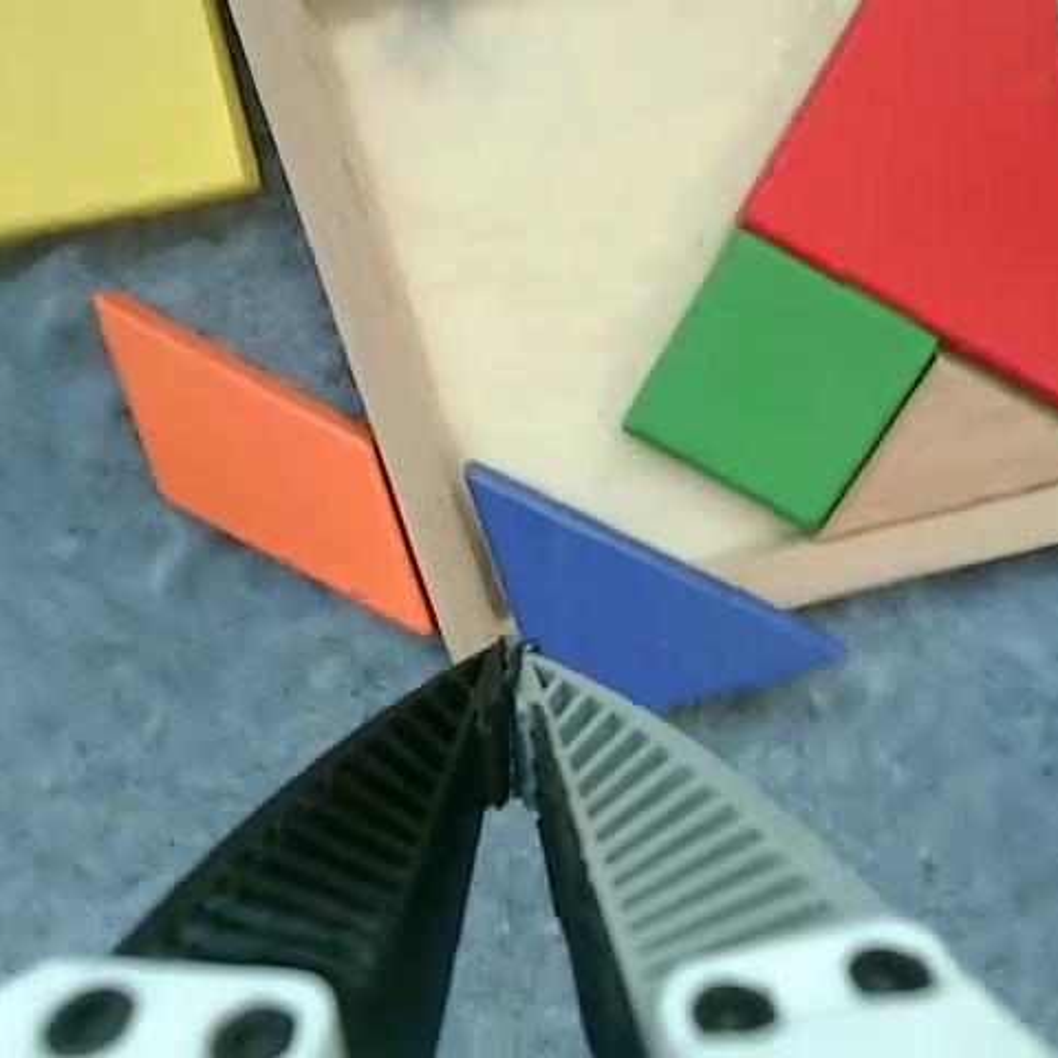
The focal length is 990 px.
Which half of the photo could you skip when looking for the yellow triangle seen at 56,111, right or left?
Right

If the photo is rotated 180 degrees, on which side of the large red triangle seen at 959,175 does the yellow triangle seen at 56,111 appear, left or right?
Right

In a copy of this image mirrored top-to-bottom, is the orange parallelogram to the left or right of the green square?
Left

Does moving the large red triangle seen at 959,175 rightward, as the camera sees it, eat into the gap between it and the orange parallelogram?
No

